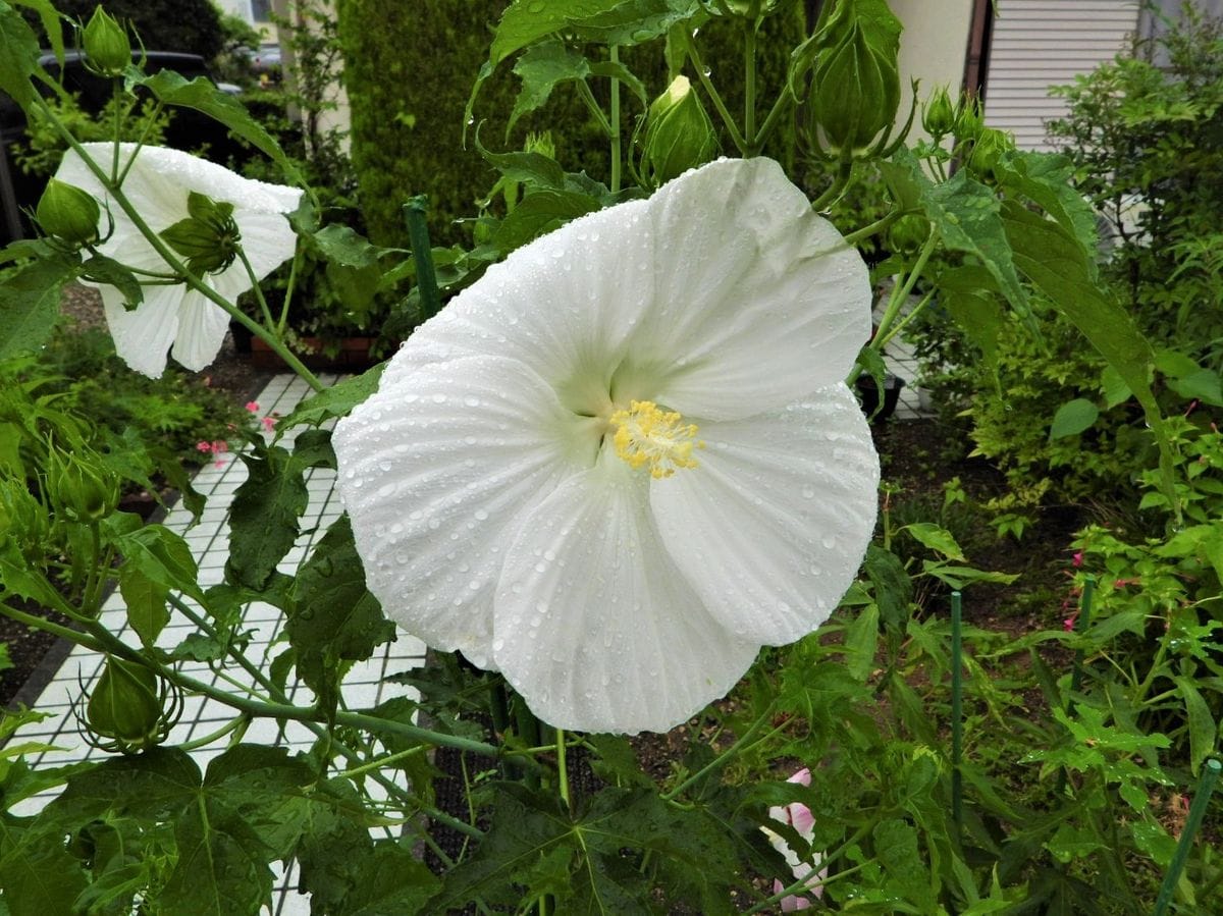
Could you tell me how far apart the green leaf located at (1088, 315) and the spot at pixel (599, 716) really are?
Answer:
12.5 in
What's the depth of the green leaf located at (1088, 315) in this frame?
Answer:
29.1 in
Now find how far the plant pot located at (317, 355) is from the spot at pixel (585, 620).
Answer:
153.3 in
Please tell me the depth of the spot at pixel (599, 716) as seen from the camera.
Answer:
30.9 in
